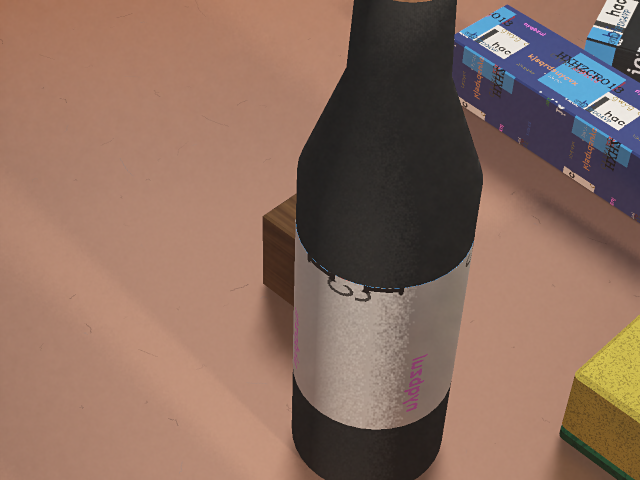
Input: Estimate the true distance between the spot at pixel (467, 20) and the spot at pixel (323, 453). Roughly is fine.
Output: Around 0.31 m
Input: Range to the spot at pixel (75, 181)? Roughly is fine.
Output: Around 0.61 m
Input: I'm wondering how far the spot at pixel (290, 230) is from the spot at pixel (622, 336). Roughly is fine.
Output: Around 0.14 m
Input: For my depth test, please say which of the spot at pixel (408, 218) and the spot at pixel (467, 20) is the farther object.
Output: The spot at pixel (467, 20)
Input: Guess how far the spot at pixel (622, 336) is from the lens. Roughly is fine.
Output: Around 0.50 m
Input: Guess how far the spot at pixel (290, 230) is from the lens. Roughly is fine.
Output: Around 0.53 m
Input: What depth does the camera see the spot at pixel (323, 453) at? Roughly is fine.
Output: Around 0.49 m
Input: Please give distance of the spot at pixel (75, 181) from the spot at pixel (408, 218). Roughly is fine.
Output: Around 0.26 m
